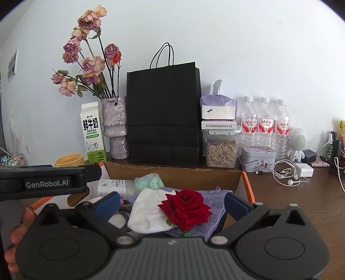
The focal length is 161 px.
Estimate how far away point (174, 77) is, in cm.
45.3
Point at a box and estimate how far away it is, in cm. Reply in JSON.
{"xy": [172, 170], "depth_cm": 32.7}
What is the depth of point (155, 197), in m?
0.234
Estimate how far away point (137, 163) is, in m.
0.570
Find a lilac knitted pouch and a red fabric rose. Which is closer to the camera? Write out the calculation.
Lilac knitted pouch: at (213, 198), depth ≈ 21.1 cm
Red fabric rose: at (186, 208), depth ≈ 16.9 cm
Comparison: 16.9 < 21.1
Closer to the camera: red fabric rose
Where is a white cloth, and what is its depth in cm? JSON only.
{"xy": [147, 213], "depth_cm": 18.9}
